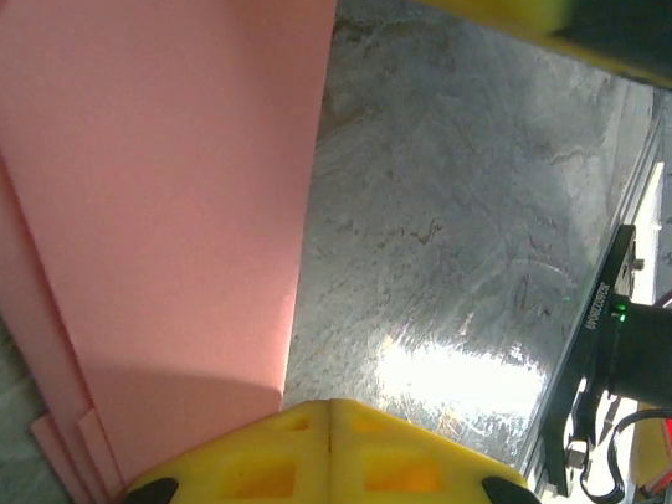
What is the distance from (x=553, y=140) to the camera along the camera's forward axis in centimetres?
21.0

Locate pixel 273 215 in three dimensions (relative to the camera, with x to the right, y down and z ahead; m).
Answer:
(-0.011, -0.006, 0.083)

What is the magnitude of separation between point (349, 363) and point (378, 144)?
1.92 inches

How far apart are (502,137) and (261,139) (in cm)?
11.2

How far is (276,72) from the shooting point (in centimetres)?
7.8

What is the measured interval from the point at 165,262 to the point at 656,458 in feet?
2.472

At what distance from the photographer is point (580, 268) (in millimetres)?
282

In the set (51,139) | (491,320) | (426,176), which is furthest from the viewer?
(491,320)

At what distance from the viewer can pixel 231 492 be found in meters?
0.069

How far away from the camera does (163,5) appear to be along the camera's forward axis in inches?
2.36

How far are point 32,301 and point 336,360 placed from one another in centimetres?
6.4

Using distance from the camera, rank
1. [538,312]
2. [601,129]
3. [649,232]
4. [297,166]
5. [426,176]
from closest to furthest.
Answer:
[297,166], [426,176], [538,312], [601,129], [649,232]

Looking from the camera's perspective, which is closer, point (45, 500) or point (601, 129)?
point (45, 500)

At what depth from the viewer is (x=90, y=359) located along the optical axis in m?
0.059

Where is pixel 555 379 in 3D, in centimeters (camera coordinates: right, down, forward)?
(11.9, 6.9, 26.7)

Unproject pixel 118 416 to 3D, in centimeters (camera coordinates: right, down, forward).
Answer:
(-2.9, 2.2, 6.4)

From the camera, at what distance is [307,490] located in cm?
6.1

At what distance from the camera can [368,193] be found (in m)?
0.106

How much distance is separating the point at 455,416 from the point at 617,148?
25.6 centimetres

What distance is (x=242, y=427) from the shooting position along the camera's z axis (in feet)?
0.260

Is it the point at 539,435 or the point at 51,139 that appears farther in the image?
the point at 539,435

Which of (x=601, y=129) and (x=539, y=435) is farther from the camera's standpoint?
(x=601, y=129)

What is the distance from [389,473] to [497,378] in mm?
131
